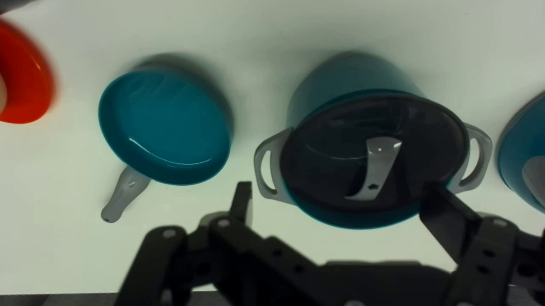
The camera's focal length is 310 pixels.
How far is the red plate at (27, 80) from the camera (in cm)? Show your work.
True size ~ 8.0 cm
Edge pixels: (27, 36), (27, 123)
Apparent size = 123 - 36 = 87 px
Depth = focal length * true size / apparent size = 310 * 8.0 / 87 = 28.5 cm
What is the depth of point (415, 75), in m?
0.251
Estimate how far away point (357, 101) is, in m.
0.169
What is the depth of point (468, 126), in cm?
19.0
